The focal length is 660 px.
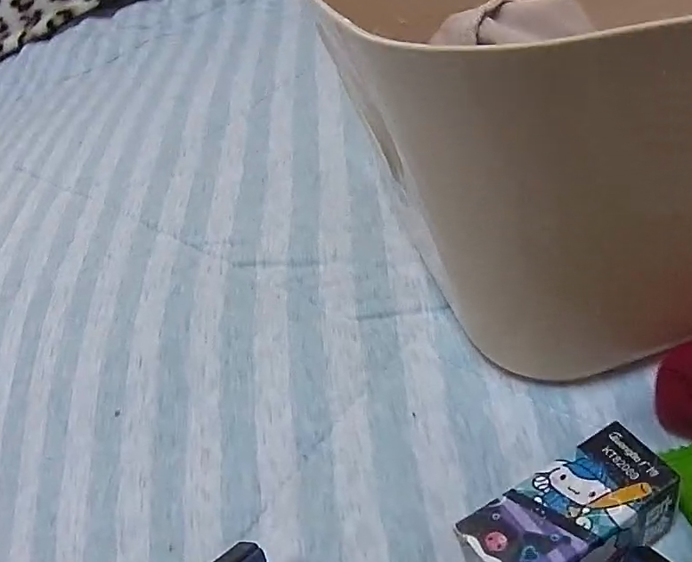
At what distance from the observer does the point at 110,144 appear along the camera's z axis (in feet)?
1.244

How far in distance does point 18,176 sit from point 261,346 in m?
0.262

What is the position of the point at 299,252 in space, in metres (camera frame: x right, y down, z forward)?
(-0.018, -0.011, 0.261)

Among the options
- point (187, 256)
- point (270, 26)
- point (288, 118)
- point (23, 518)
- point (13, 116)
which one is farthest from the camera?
point (13, 116)

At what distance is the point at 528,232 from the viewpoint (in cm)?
14.6

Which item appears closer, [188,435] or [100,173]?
[188,435]

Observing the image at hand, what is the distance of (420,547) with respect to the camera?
16.4 cm

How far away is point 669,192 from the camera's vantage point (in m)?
0.135

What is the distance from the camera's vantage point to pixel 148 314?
0.259m

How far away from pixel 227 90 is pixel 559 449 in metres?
0.298

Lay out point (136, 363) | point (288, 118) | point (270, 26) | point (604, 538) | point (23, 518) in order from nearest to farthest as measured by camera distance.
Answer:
point (604, 538) < point (23, 518) < point (136, 363) < point (288, 118) < point (270, 26)

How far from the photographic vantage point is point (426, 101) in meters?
0.131

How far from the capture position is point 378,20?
286mm

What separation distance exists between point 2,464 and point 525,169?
0.213 meters

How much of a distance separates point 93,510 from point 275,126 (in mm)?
211

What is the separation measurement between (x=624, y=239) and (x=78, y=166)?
32.3 cm

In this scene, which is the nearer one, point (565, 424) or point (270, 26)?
point (565, 424)

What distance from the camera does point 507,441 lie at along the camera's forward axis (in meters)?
0.181

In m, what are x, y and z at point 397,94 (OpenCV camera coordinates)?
(0.010, -0.039, 0.136)

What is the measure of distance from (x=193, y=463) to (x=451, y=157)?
5.00 inches

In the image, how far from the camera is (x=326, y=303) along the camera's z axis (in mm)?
238

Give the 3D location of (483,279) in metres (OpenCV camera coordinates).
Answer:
(0.035, -0.001, 0.168)

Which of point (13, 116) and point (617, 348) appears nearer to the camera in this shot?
point (617, 348)
